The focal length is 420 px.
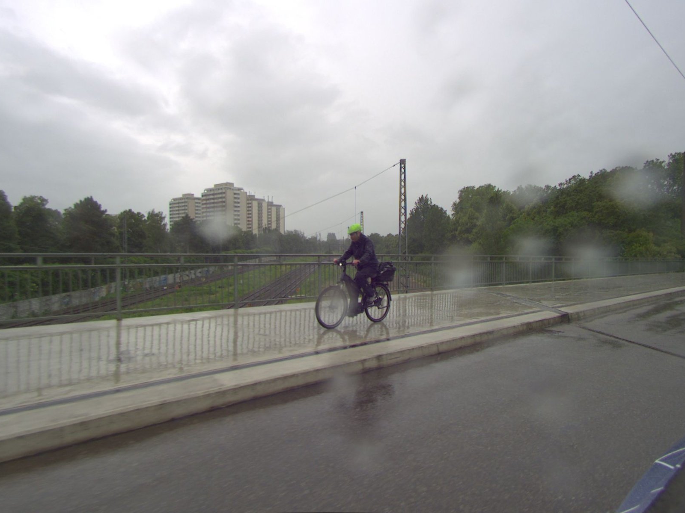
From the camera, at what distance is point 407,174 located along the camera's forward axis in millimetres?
29039

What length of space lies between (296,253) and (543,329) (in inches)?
220

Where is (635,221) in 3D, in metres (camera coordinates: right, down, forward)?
(29.93, -3.44, 44.53)

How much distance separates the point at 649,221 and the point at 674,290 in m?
32.4

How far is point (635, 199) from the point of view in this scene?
173 feet

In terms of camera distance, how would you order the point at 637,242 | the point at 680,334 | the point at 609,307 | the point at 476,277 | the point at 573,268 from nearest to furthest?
the point at 680,334 → the point at 609,307 → the point at 476,277 → the point at 573,268 → the point at 637,242

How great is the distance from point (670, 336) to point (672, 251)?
1567 inches

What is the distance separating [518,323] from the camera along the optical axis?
8.30 meters

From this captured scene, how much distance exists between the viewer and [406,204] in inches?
1144

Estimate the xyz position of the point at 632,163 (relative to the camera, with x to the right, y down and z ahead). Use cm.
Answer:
(5434, -1681, 8148)

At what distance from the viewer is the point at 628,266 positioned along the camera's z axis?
2805 cm

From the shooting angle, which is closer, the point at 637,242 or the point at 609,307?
the point at 609,307

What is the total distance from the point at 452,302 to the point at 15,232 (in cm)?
7553

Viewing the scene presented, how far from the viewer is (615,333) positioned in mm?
8230

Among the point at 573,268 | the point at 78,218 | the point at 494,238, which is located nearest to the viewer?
the point at 573,268

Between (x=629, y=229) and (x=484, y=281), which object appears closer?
(x=484, y=281)

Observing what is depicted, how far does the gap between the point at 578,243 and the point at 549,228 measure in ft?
17.8

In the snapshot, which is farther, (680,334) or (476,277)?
(476,277)

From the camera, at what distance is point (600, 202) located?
47620 mm

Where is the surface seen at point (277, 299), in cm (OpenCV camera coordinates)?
(-154, 99, 1007)

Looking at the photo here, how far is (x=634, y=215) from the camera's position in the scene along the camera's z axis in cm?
4367

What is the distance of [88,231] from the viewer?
246ft

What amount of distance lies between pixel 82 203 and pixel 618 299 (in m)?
82.7
